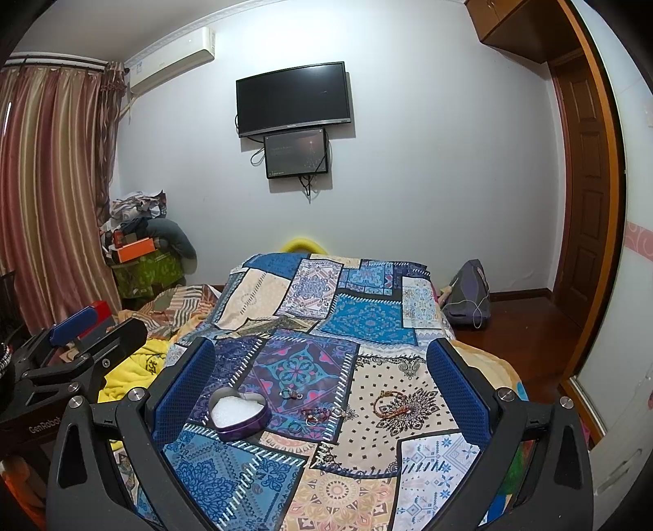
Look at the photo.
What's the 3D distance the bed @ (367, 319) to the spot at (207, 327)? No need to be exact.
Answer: 48 cm
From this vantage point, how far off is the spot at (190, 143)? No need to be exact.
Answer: 154 cm
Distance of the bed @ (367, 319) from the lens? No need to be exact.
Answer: 74 cm
